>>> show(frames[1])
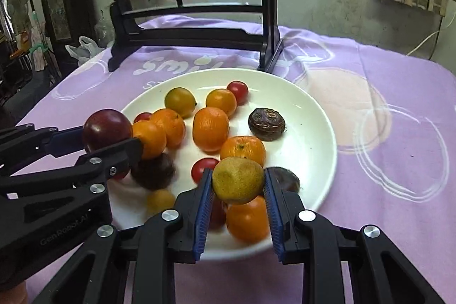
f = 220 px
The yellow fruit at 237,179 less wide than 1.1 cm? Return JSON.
{"answer": false}
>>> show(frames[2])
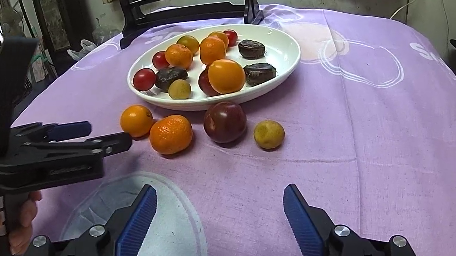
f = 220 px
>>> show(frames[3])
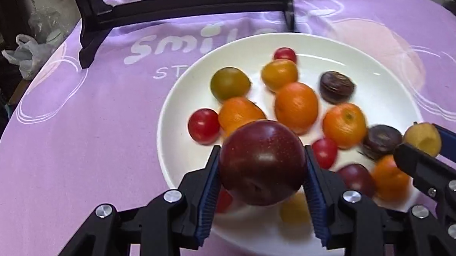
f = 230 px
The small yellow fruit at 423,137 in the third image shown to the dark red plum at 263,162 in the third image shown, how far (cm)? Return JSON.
{"answer_cm": 9.5}
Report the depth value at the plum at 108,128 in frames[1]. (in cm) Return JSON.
{"answer_cm": 12.5}
